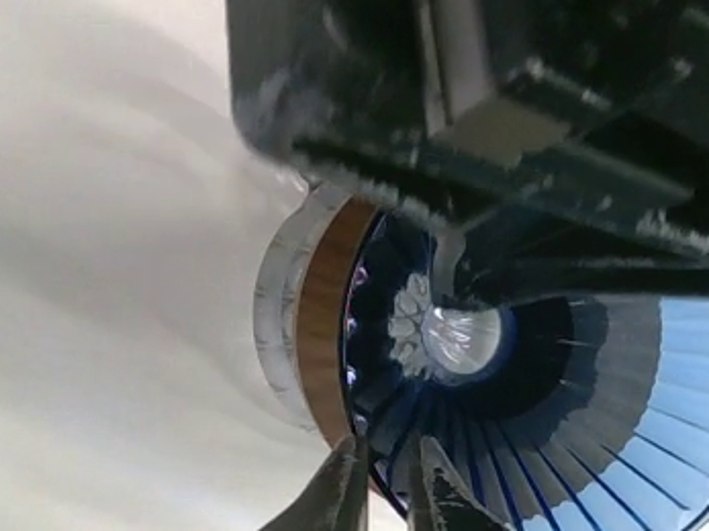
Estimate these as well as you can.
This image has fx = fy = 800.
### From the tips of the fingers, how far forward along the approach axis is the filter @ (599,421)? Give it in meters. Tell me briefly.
0.033 m or so.

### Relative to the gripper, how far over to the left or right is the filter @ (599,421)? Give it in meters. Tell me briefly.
0.053 m right to line up with the filter @ (599,421).

